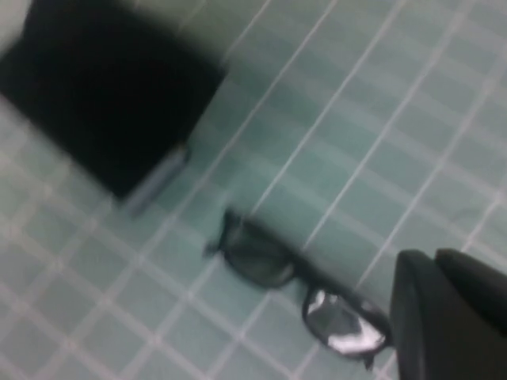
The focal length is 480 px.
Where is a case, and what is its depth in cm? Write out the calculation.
Position in the image: (112, 95)
Endpoints: (19, 38), (187, 142)
Size in the image = sqrt((187 - 19)**2 + (142 - 38)**2) = 198 px
Actual size ~ 16.2 cm
Distance from the camera = focal length * actual size / size in the image = 480 * 16.2 / 198 = 39.3 cm
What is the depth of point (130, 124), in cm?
36.3
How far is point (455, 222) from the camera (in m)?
0.373
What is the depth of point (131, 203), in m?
0.354
